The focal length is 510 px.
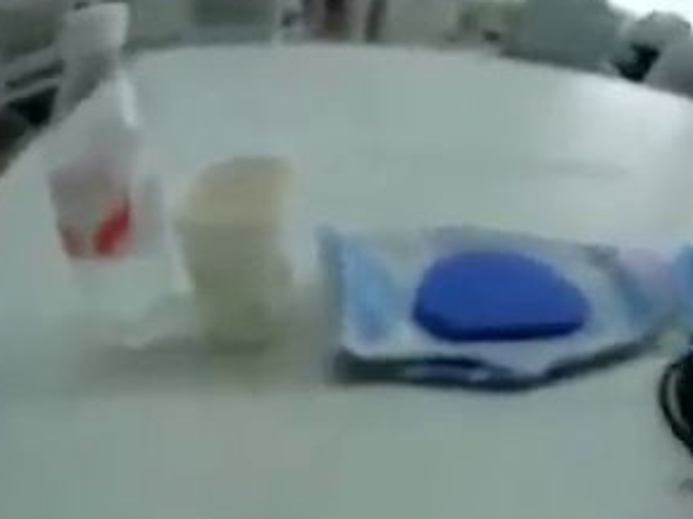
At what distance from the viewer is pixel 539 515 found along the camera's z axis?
0.185m

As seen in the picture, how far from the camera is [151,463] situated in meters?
0.211

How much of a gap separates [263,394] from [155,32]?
3.686 meters

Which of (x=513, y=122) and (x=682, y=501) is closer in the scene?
(x=682, y=501)

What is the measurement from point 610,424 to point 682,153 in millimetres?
617

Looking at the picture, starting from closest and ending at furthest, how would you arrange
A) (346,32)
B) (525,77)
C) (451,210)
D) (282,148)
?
(451,210), (282,148), (525,77), (346,32)

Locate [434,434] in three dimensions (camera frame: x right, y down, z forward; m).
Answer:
(0.039, 0.082, 0.225)

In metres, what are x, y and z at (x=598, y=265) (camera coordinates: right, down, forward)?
(0.179, 0.001, 0.331)

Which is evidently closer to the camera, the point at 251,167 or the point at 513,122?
the point at 251,167

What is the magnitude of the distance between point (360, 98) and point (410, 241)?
1.234 feet

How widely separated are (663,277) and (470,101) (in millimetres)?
462

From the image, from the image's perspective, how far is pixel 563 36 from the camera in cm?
192.1

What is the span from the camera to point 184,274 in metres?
0.328

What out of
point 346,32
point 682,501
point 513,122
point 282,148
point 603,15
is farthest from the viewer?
point 346,32

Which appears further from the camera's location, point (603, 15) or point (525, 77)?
point (603, 15)

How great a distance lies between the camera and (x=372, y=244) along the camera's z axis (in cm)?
33.8

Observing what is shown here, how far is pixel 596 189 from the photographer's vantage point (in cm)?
47.7

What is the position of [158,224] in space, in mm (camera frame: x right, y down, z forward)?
(-93, -19, 236)

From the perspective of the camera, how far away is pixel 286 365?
10.31 inches

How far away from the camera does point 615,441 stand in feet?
0.708

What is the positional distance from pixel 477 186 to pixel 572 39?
190.4 cm

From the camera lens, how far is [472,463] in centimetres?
21.0

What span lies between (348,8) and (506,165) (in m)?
2.300
